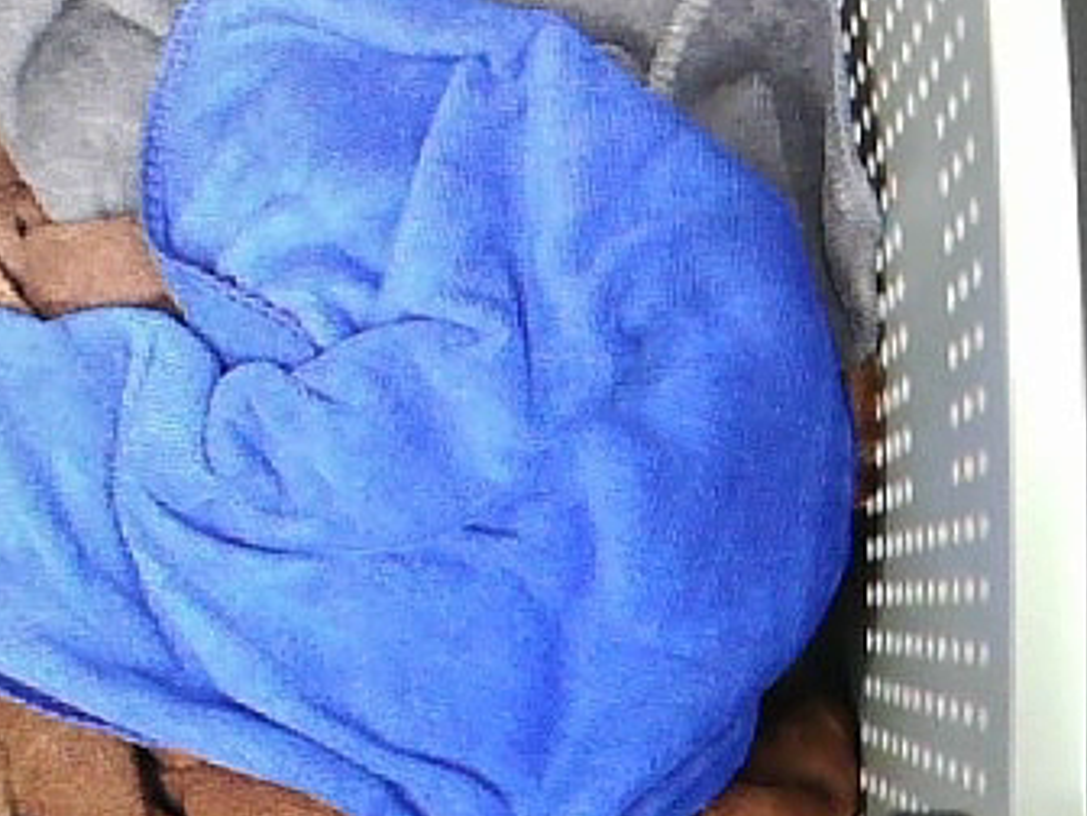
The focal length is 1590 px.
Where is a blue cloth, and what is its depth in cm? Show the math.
Pixel: (448, 535)
Opposite edges: (154, 743), (520, 11)
Apparent size = √((520 - 154)² + (743 - 11)²) = 818 px
True size ≈ 17.1 cm
Depth = focal length · true size / apparent size = 1590 · 17.1 / 818 = 33.2 cm
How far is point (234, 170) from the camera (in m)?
0.338
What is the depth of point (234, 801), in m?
0.341
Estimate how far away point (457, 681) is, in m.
0.343
